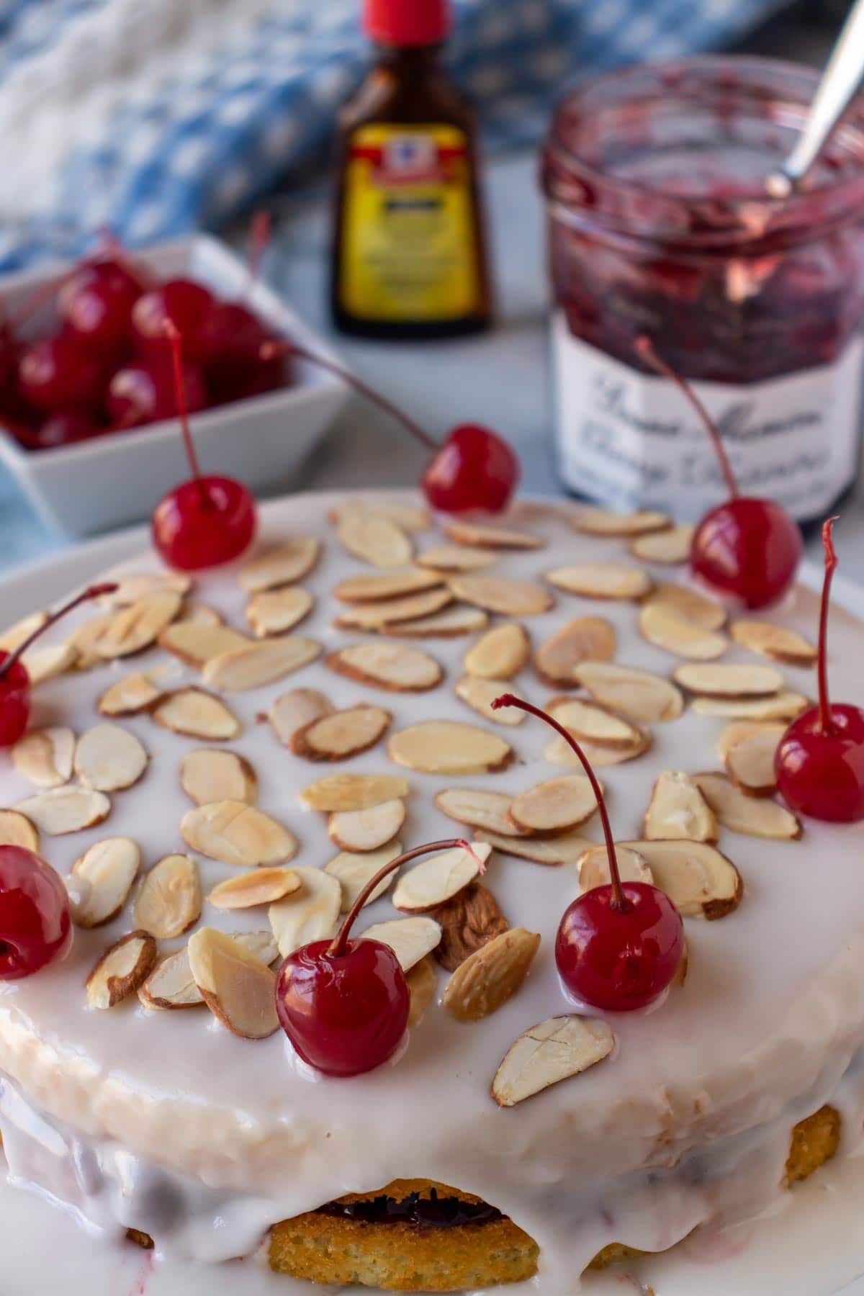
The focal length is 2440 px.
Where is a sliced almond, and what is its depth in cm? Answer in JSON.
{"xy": [450, 748], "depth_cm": 41.4}
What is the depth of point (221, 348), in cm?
57.5
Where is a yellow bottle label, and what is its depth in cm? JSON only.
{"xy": [410, 226], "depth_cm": 63.1}
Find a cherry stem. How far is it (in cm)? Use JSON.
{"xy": [596, 787], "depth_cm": 37.1}
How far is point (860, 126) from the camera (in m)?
0.529
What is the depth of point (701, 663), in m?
0.435
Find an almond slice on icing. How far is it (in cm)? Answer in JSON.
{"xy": [549, 1056], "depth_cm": 36.1}
